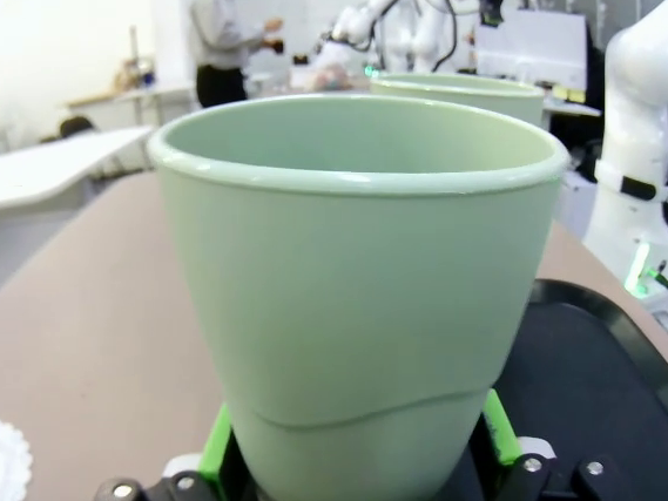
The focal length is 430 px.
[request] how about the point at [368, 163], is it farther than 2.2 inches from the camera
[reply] Yes
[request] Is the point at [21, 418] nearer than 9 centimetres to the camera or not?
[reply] No
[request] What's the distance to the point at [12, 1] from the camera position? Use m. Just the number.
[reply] 3.178
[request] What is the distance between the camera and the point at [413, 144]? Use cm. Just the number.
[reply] 12.3
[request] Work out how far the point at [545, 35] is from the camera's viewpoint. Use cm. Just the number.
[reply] 170.8
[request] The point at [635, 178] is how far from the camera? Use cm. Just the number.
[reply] 48.0
